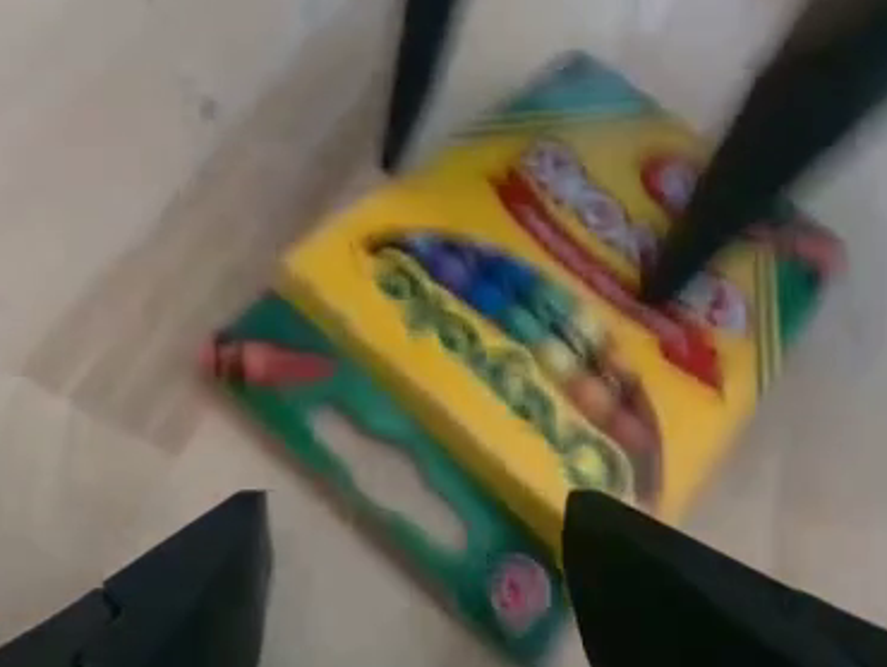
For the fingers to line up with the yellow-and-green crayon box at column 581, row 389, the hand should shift 3.2 centimetres to the right.
